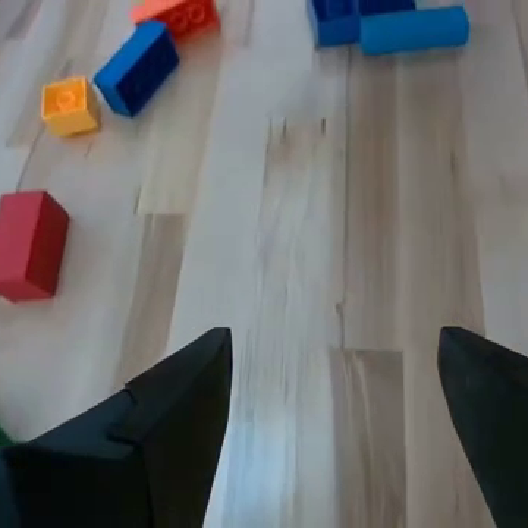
what is distance of the red block located at (19,270) to the camera
Answer in centimetres. Round it. Answer in a sentence. I'd estimate 27cm.
How wide is the small orange block located at (69,97), for grasping purposes? Answer in centimetres. Round it. Tell me briefly. Something like 4cm.
I need the actual distance from the small orange block located at (69,97) to the red block located at (19,270), not the on-screen one. Answer in centimetres. Round it. Tell me briefly. Best guess: 14cm.
What's the camera depth reading for the small orange block located at (69,97)? Answer in centimetres. Round it. Answer in a sentence. Its depth is about 34cm.
